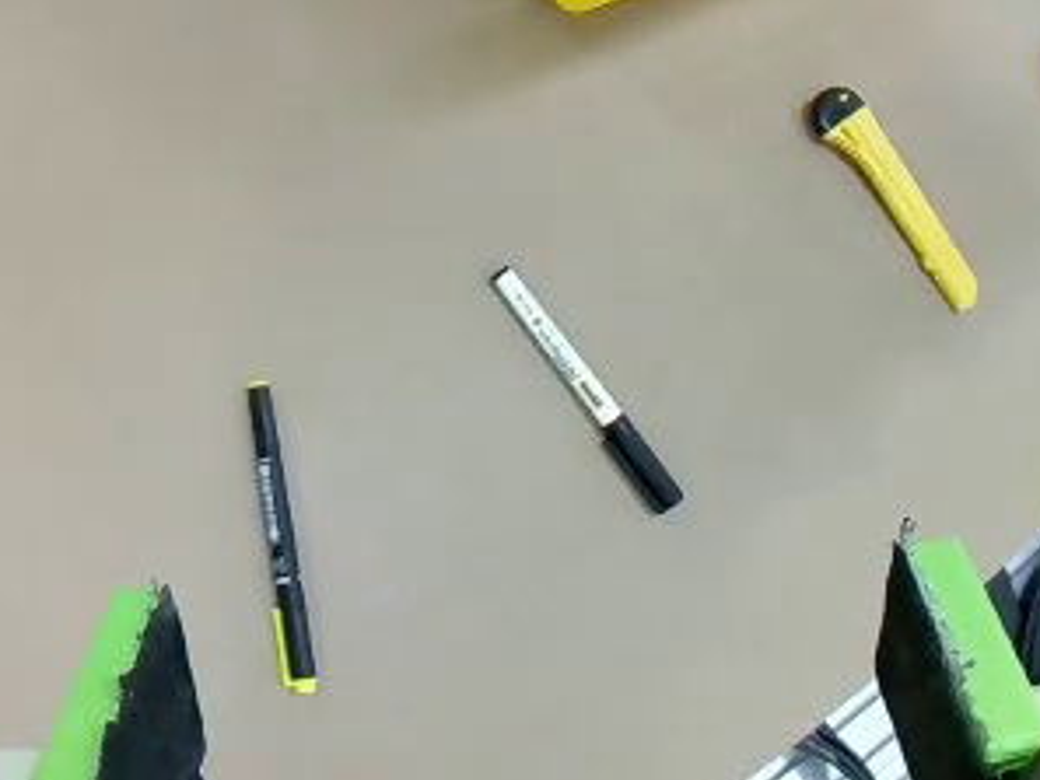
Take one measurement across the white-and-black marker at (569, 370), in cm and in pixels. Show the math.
Actual span ≈ 13.8 cm
Edges: (497, 272), (671, 508)
Span in pixels = √((671 − 497)² + (508 − 272)²) = 293 px
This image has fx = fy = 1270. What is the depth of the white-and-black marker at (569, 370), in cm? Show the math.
Distance = focal length × actual span ÷ span in pixels = 1270 × 13.8 ÷ 293 = 59.8 cm
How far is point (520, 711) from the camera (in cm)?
52.8
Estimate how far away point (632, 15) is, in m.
0.67
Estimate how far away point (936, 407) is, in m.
0.64
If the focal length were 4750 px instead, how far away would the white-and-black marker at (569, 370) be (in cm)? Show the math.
Distance = focal length × actual span ÷ span in pixels = 4750 × 13.8 ÷ 293 = 223.7 cm
